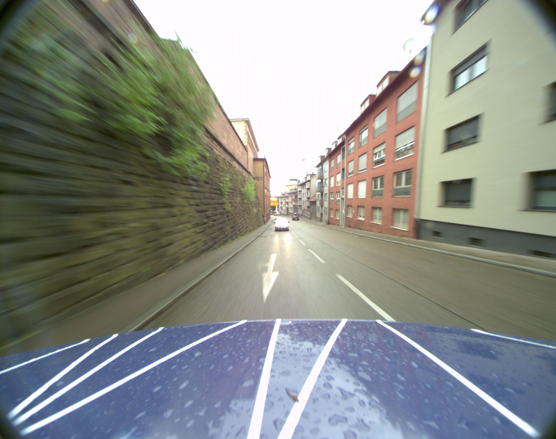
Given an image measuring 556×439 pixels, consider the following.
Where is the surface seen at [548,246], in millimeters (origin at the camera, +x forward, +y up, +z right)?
(6297, -786, 8693)

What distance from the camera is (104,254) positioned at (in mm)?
3720

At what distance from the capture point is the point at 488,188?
317 inches

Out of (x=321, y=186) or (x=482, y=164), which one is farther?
(x=321, y=186)

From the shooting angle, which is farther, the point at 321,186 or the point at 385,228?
the point at 321,186

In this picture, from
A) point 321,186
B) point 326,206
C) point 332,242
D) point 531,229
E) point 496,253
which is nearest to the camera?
point 531,229

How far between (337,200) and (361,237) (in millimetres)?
14860

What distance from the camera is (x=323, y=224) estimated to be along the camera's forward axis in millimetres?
37995

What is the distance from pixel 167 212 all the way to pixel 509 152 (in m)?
12.3

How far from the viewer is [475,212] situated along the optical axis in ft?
28.1

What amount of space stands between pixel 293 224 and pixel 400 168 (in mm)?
28201

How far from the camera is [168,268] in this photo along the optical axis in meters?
5.71

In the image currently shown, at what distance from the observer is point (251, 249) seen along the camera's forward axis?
10977 mm

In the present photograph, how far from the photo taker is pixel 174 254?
602 cm

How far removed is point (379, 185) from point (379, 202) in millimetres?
1496

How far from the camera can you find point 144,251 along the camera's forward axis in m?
4.80

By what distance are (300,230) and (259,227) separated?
6.06 meters

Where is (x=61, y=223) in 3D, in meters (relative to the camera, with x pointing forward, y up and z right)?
(3.10, -0.03, -3.46)

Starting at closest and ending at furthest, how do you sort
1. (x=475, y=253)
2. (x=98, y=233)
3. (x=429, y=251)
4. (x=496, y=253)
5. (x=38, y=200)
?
1. (x=38, y=200)
2. (x=98, y=233)
3. (x=496, y=253)
4. (x=475, y=253)
5. (x=429, y=251)

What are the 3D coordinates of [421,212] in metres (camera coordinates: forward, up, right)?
(11.93, 0.58, 8.69)

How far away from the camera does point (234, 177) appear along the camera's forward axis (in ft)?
58.4

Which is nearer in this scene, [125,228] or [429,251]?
[125,228]

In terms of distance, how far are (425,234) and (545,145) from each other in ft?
20.8
